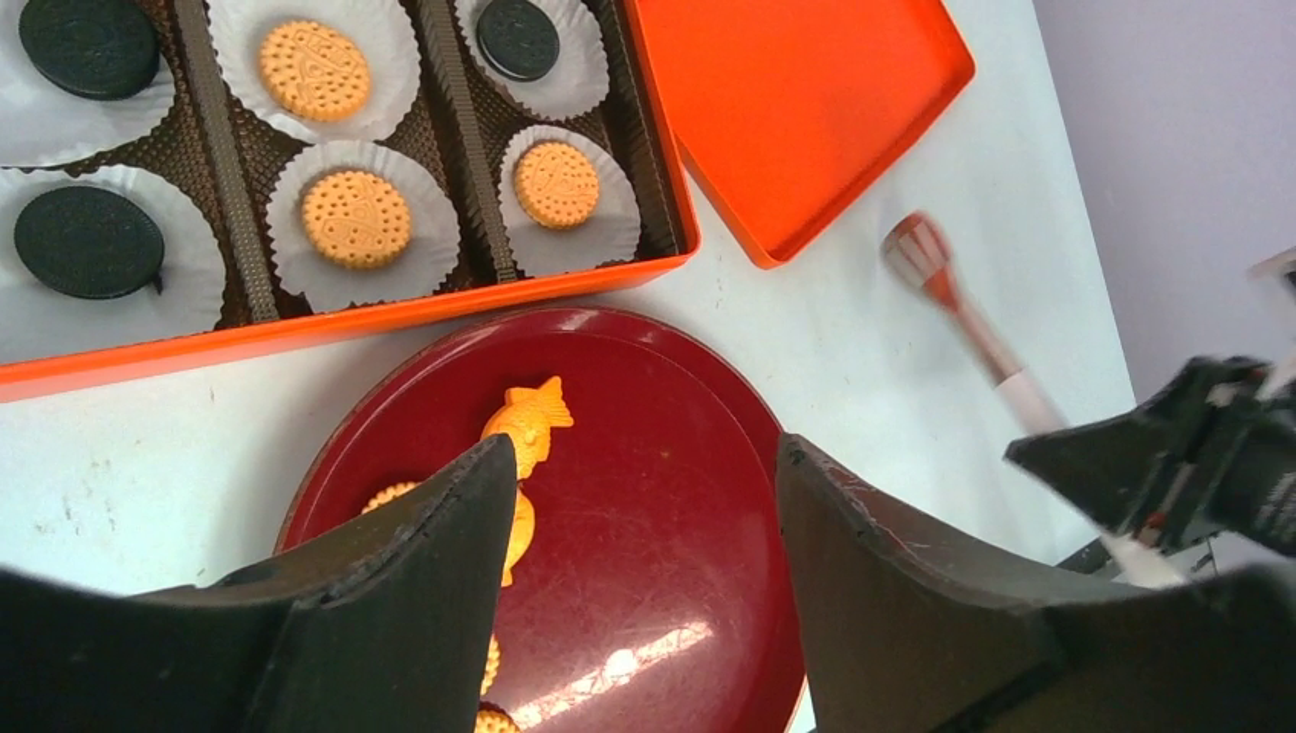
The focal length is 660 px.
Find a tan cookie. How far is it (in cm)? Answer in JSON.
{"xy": [317, 80], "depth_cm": 31.1}
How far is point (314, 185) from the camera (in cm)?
30.9
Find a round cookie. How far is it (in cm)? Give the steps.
Pixel: (555, 179)
Endpoints: (556, 142), (556, 228)
Size in pixels = 228 - 142 = 86 px
Actual size ~ 4.8 cm
Depth = focal length * actual size / size in pixels = 660 * 4.8 / 86 = 36.8 cm
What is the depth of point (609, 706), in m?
0.36
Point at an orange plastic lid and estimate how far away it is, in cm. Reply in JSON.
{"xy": [807, 84], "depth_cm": 49.3}
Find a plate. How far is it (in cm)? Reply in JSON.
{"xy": [645, 622], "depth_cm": 37.3}
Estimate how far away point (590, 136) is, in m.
0.39
